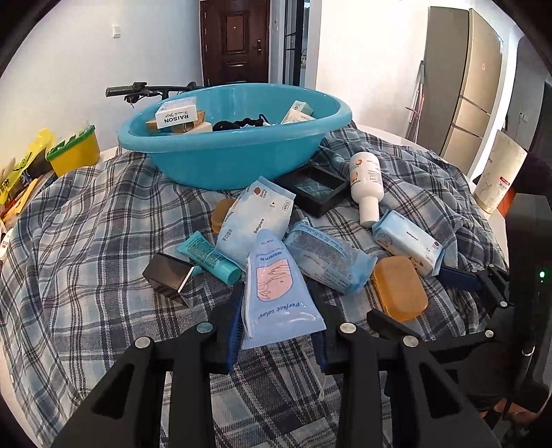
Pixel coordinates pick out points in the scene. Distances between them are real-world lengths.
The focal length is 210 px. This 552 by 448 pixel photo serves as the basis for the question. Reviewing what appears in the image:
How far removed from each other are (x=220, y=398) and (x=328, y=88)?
5.534 ft

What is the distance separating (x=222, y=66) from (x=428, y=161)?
13.144ft

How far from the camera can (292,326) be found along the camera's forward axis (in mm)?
81

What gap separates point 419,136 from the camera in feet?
4.527

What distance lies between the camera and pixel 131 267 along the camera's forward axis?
0.571 feet

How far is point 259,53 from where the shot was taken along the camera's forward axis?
2.762 m

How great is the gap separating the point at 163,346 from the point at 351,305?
14.5 centimetres

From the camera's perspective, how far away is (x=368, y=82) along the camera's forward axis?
1206 mm

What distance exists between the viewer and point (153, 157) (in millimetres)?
212

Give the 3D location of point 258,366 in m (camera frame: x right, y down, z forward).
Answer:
(-0.012, 0.095, 0.129)

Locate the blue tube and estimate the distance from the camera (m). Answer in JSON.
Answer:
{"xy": [276, 289], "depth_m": 0.101}

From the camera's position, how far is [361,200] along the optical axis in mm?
221

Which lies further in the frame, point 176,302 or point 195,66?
point 195,66

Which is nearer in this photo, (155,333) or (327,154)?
(155,333)

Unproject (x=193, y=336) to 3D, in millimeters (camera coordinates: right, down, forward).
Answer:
(-31, 39, 70)

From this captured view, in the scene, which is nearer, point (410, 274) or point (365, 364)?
point (365, 364)

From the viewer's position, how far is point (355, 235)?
0.215 m

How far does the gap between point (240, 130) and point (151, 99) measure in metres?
1.746
